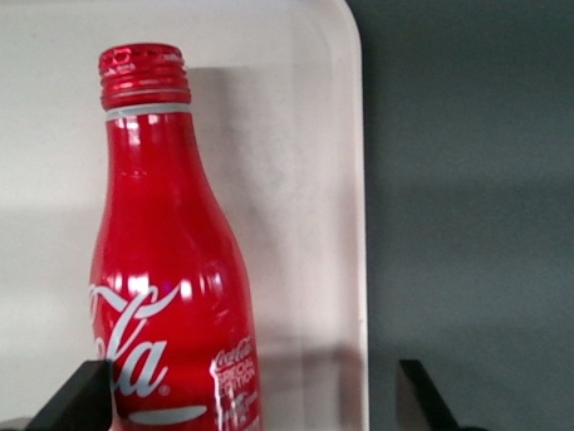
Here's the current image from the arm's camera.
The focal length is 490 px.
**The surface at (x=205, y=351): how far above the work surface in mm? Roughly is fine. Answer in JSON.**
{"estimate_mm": 55}

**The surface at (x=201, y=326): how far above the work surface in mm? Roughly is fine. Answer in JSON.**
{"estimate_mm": 55}

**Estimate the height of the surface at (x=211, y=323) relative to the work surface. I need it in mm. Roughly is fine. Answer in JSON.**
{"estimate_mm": 54}

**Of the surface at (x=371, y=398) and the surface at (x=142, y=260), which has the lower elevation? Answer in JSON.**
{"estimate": "surface at (x=371, y=398)"}

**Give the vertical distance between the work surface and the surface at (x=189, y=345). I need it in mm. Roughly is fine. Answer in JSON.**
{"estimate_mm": 56}

